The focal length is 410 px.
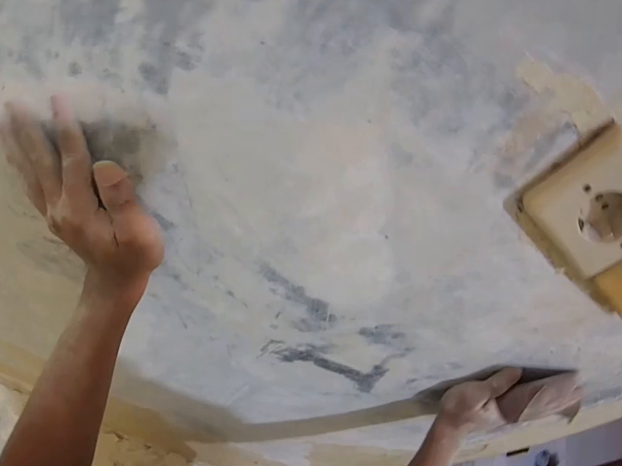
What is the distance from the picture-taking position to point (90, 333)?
0.866 ft

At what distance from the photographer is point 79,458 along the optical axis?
0.860 ft

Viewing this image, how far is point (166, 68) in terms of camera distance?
0.189m

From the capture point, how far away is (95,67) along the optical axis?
188mm

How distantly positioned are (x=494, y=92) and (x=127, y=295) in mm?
271

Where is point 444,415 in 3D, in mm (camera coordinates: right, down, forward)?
(152, 183, 391)

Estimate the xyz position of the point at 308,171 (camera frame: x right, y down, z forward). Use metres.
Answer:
(0.000, -0.035, 0.231)

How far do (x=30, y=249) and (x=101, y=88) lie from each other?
238 mm

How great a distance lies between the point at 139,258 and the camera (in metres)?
0.260

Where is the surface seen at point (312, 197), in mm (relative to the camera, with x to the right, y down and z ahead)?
(1, -21, 246)

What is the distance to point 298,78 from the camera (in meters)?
0.187

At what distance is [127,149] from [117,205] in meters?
0.037

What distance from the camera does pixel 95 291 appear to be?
0.267 metres

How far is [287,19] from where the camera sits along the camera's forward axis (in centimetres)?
16.4

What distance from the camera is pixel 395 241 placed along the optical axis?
0.858 feet
